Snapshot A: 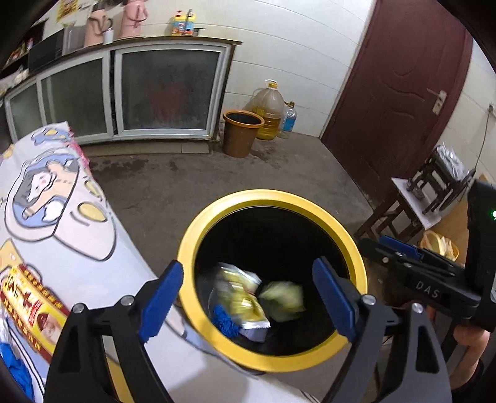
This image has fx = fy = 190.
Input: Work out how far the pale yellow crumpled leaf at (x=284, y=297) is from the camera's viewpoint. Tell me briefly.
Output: Somewhere near 32.9cm.
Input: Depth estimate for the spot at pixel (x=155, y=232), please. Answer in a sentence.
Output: The depth is 75.1cm.
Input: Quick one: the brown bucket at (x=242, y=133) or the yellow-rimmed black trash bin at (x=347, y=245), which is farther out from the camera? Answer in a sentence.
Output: The more distant is the brown bucket.
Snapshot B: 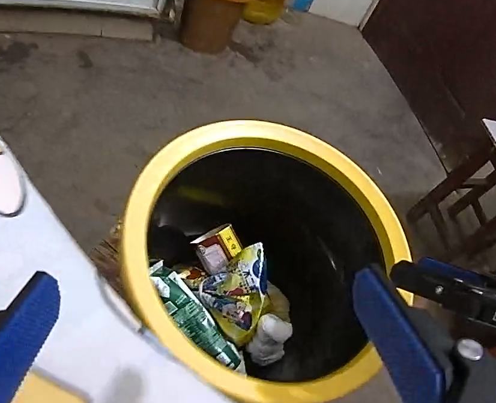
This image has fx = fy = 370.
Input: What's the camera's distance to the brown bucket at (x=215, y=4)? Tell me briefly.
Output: 107.2cm or so.
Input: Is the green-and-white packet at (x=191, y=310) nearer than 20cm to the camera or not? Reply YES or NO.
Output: NO
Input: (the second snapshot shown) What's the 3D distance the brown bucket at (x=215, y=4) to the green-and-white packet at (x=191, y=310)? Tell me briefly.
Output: ~100.9cm
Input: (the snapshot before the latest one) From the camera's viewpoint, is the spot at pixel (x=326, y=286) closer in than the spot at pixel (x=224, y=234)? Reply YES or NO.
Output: YES
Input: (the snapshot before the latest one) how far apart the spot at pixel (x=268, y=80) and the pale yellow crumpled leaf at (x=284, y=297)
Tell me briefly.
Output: roughly 162.8cm
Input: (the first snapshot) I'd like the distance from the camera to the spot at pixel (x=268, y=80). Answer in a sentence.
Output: The camera is 134.2cm from the spot at pixel (x=268, y=80).
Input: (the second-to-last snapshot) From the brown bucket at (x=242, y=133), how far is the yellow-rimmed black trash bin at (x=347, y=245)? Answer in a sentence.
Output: They're about 100.3cm apart.
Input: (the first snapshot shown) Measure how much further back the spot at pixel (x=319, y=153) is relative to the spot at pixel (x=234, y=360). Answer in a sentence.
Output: The spot at pixel (x=319, y=153) is farther by 148.2cm.
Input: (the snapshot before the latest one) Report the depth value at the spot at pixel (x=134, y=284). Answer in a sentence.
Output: The depth is 14.9cm.
